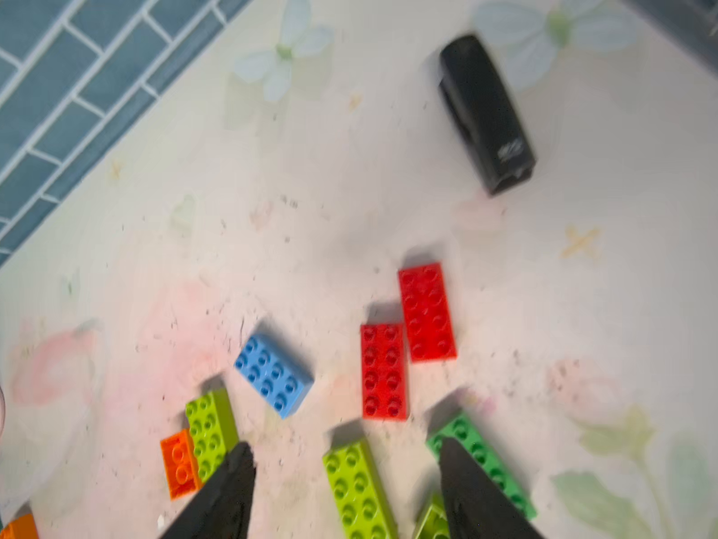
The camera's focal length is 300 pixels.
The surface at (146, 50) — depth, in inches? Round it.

~14 in.

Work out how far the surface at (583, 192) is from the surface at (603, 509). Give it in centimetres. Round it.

~19 cm.

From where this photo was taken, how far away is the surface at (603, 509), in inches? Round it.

~7 in.

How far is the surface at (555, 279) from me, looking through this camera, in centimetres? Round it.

~22 cm.

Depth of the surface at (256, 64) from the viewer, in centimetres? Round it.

~34 cm.

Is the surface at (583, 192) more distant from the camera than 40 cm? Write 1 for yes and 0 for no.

0

